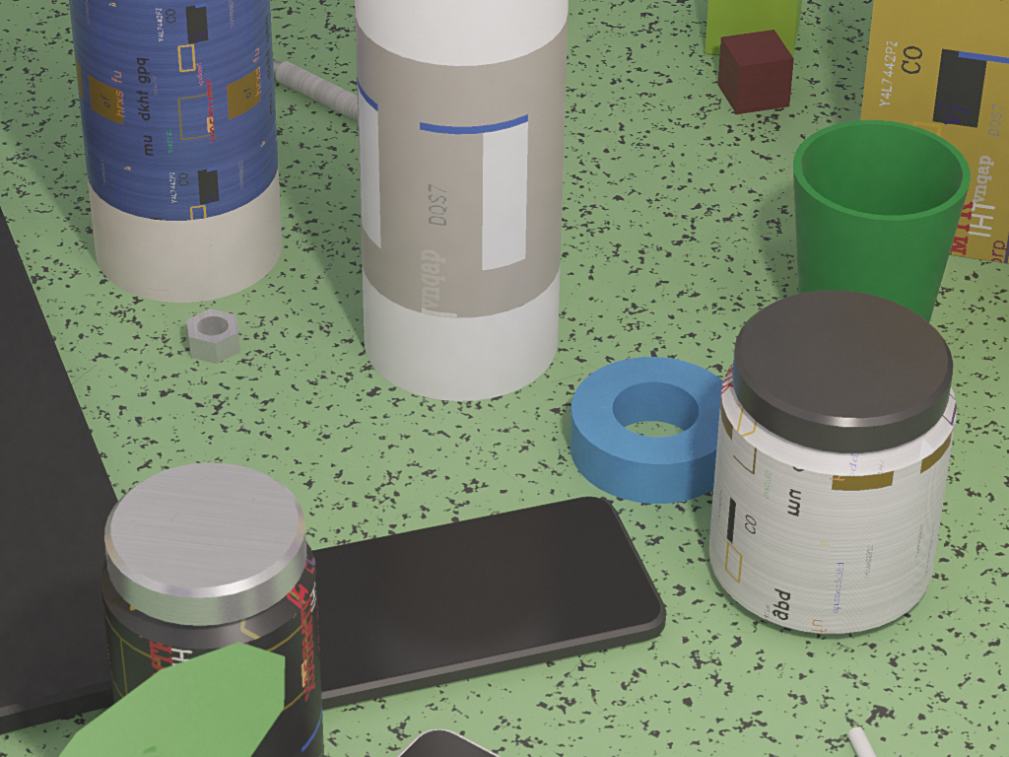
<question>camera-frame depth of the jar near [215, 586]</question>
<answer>The depth is 772 mm.</answer>
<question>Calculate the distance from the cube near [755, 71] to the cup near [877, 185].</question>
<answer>I get 153 mm.</answer>
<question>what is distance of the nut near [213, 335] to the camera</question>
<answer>1039 mm or so.</answer>
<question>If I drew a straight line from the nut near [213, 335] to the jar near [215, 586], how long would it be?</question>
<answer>Around 279 mm.</answer>
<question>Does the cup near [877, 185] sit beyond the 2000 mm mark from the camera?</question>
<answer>No.</answer>
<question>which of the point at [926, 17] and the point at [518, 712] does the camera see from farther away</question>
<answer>The point at [926, 17] is deeper.</answer>
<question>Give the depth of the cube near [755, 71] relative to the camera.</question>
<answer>It's about 1170 mm away.</answer>
